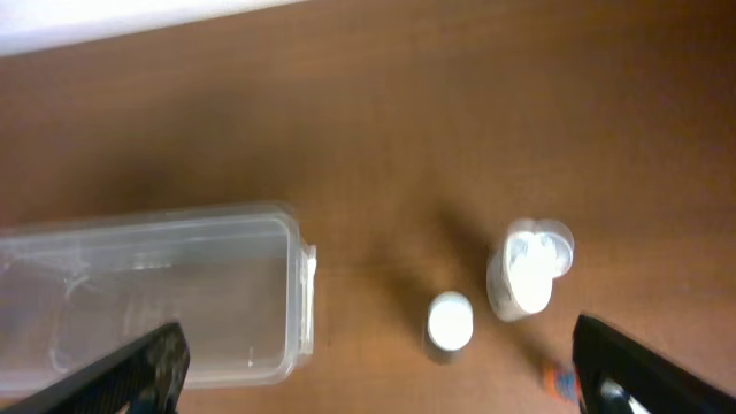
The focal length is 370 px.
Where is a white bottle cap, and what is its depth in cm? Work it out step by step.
Pixel: (451, 309)
Edges: (428, 322), (472, 322)
Span in the image = 472 - 428 = 44 px
True span ≈ 3.0 cm
Depth = focal length × true span / span in the image = 370 × 3.0 / 44 = 25.2 cm
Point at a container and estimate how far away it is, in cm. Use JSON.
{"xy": [208, 268], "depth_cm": 41.1}
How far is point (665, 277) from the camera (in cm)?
35.2
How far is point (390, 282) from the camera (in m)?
0.382
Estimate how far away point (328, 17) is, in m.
0.533
